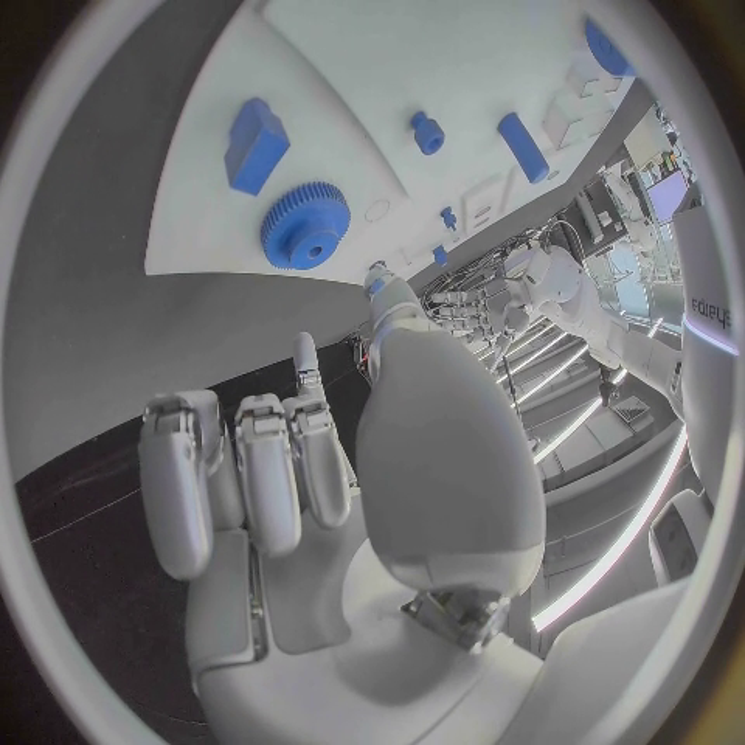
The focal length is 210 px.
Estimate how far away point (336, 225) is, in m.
0.123
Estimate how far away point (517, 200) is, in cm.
22.1
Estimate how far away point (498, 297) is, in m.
0.349
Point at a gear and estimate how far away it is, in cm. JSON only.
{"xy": [303, 228], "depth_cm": 10.9}
